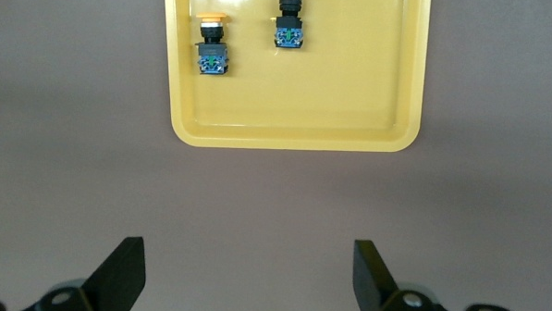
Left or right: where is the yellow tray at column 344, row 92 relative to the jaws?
It's right for the yellow tray at column 344, row 92.
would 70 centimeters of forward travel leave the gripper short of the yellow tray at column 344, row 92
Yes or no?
No
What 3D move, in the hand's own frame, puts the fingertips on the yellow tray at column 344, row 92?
It's 10.9 centimeters right, 5.5 centimeters up and 34.0 centimeters forward.
